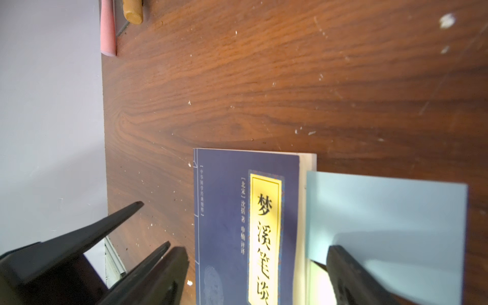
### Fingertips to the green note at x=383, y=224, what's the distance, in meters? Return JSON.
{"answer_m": 0.071}

